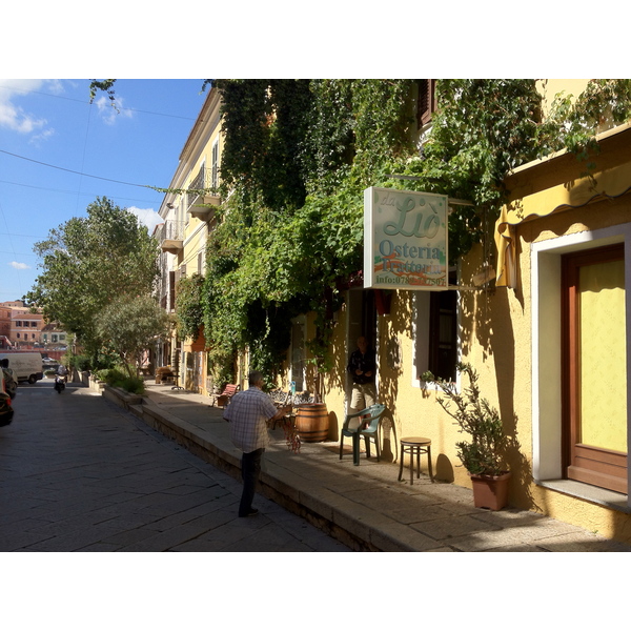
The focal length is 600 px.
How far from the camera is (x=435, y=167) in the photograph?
679 cm

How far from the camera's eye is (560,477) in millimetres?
5859

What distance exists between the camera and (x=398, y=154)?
8.63 meters

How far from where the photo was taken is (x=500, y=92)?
634cm

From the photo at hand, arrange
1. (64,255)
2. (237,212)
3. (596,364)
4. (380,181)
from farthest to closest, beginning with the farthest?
(64,255), (237,212), (380,181), (596,364)

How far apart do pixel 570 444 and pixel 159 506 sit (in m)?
4.53

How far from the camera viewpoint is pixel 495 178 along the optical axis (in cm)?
627

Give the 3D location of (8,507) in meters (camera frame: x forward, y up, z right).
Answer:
(6.96, -2.22, -3.55)

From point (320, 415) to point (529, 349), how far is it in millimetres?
5153

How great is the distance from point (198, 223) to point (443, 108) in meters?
19.0

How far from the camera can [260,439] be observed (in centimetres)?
652

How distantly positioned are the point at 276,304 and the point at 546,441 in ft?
24.9

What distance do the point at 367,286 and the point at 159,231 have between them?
3776cm

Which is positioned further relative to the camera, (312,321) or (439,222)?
(312,321)

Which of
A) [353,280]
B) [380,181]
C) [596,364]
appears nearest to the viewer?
[596,364]

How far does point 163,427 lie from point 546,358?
1029 centimetres

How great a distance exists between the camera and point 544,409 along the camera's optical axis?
582 cm

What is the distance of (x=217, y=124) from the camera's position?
2111 centimetres

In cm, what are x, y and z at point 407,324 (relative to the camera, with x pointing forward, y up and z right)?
(832, -12, 127)

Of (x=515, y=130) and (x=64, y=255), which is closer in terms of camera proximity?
(x=515, y=130)

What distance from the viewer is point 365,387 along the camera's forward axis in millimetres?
9492

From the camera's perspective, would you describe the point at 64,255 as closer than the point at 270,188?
No

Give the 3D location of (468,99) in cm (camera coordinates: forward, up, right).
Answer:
(663, 238, 169)
